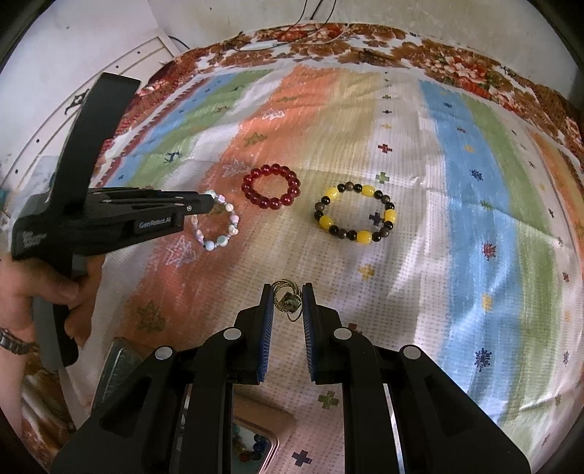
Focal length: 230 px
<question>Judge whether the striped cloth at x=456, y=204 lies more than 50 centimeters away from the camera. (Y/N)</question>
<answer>N</answer>
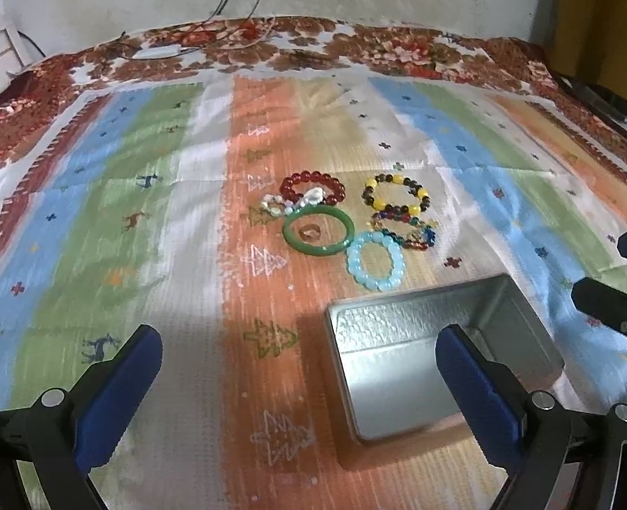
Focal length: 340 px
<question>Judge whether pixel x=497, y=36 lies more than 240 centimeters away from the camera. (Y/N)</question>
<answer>N</answer>
